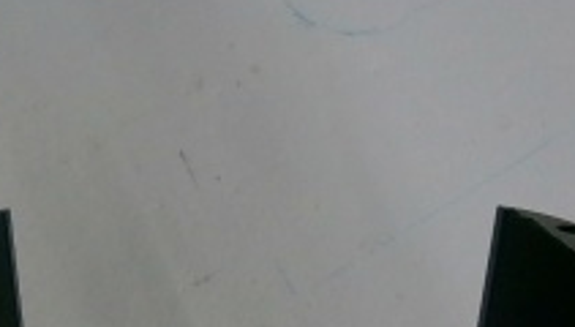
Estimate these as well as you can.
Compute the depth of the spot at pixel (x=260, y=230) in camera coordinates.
Roughly 21.5 cm.
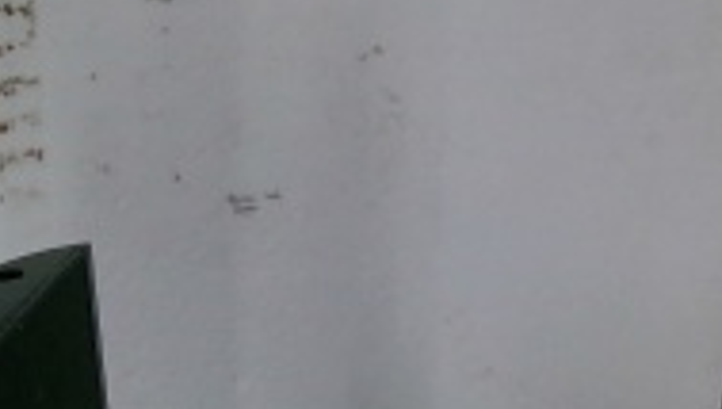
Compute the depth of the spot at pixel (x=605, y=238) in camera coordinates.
Roughly 24.7 cm.
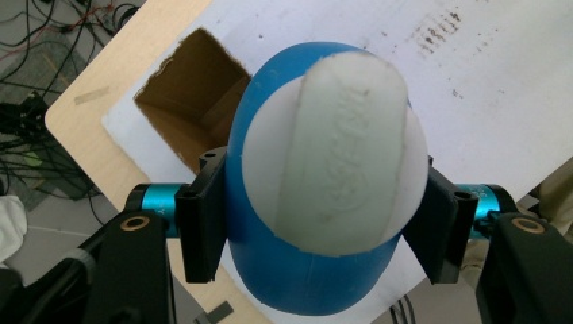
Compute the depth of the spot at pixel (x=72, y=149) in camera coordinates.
Roughly 46.1 cm.
